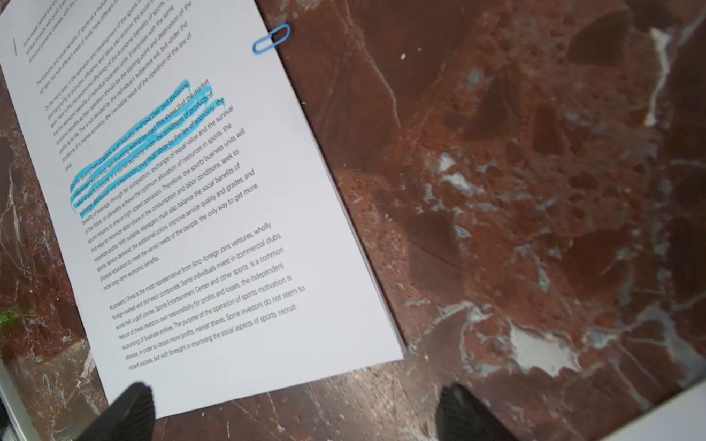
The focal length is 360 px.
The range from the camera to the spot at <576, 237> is 0.137 metres.
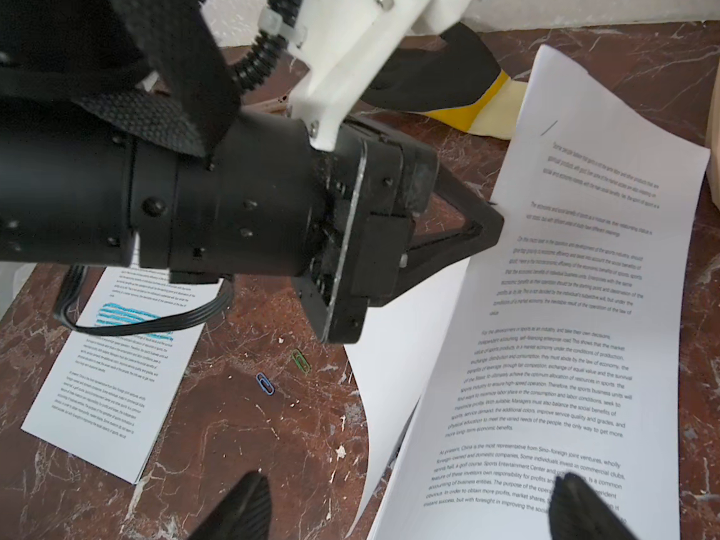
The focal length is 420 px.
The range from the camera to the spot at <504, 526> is 0.301 metres.
